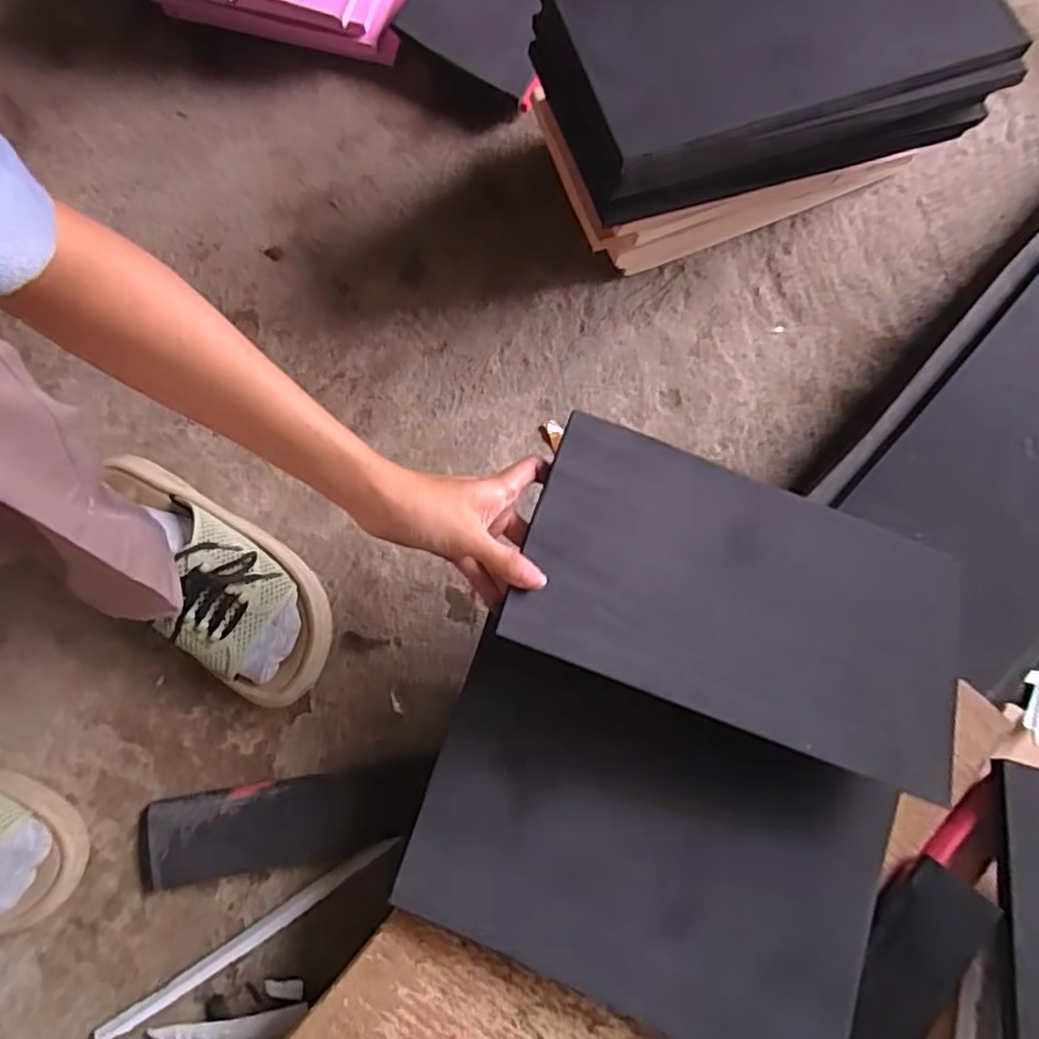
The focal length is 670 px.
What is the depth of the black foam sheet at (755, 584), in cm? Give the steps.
Endpoints: (532, 516), (957, 683)
Actual size ≈ 28.1 cm
Apparent size = √((957 − 532)² + (683 − 516)²) = 457 px
Depth = focal length × actual size ÷ apparent size = 670 × 28.1 ÷ 457 = 41.2 cm
